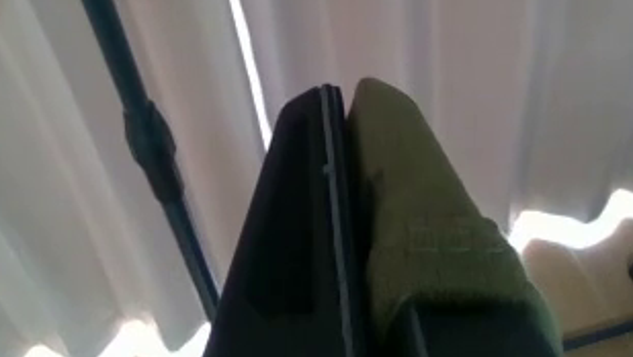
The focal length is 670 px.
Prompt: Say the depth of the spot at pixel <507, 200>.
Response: Roughly 115.4 centimeters

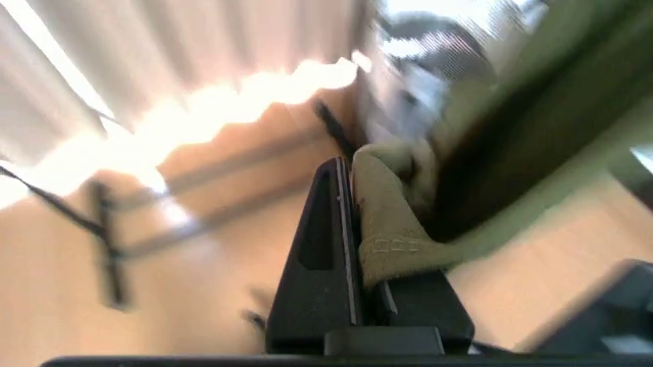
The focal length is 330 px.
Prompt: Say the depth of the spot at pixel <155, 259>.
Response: Roughly 86.3 centimeters

